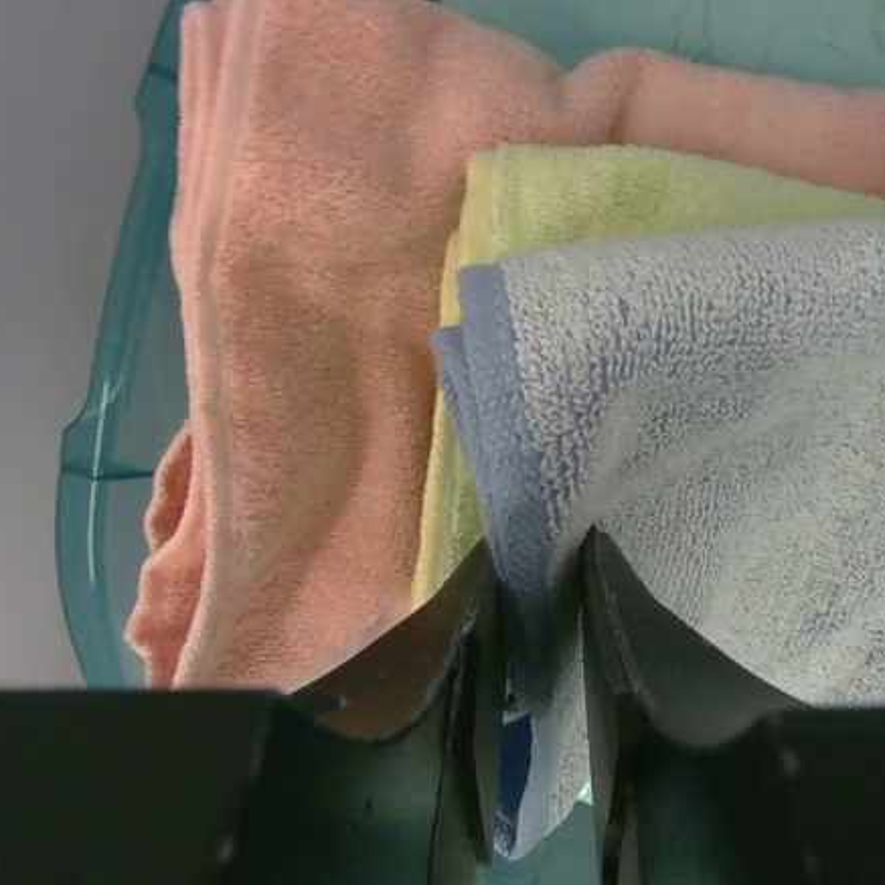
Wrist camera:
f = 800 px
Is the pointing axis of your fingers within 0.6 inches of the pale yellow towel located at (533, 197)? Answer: No
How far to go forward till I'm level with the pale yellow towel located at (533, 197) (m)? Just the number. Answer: 0.069
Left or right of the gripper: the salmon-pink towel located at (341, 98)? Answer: left
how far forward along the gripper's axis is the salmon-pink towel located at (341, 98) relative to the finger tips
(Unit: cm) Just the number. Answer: 8.2
